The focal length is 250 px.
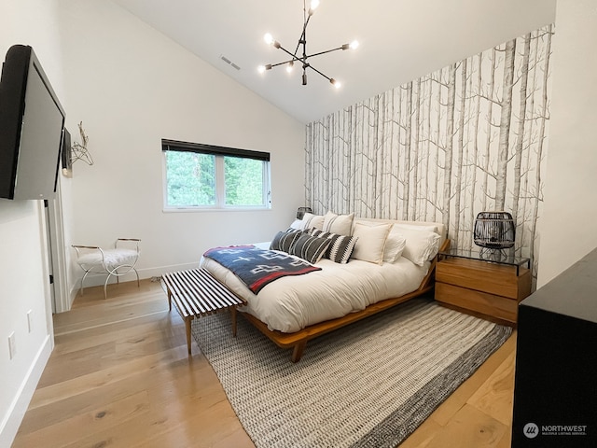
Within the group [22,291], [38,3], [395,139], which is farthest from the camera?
[395,139]

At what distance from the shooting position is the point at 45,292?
1915 millimetres

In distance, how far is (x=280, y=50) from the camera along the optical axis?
10.6 feet

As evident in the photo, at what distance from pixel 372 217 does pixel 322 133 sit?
6.22ft

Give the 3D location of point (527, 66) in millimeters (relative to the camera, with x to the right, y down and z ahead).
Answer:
(2184, -1499, 2430)

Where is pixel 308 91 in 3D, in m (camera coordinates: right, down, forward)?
(0.15, -2.05, 3.95)

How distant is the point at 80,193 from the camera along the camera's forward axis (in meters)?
3.24

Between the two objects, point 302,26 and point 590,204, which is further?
point 302,26

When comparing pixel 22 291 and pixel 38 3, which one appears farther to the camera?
pixel 38 3

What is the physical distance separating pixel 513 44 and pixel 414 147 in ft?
4.13

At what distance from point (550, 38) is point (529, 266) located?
2.08 m

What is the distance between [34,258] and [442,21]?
386 centimetres

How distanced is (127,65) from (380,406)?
4.62m

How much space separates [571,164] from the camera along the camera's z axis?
1.67 m

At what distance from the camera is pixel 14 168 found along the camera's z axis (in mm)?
1174

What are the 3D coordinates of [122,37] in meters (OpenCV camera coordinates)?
(-2.32, -2.46, 3.37)

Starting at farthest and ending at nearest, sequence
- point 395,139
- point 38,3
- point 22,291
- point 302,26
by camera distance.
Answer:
1. point 395,139
2. point 302,26
3. point 38,3
4. point 22,291

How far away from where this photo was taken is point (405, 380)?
5.36ft

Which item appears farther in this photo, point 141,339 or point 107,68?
point 107,68

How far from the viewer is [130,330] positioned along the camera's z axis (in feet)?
7.46

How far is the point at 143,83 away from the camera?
3.52 meters

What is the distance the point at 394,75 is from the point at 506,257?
8.16 feet

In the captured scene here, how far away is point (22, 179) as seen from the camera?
4.20ft
